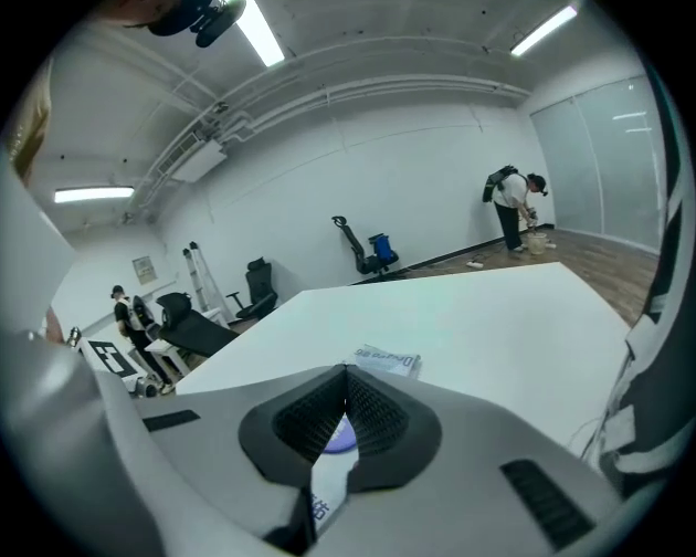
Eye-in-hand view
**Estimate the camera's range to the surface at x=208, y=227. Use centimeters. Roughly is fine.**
about 242 cm

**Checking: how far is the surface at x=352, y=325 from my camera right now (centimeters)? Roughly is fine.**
about 35 cm

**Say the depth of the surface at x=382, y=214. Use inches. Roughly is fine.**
about 93 in

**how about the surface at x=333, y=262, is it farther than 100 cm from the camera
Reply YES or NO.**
YES

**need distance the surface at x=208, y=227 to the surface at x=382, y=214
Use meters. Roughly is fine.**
about 3.03 m

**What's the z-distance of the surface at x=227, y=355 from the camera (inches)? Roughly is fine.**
about 15 in

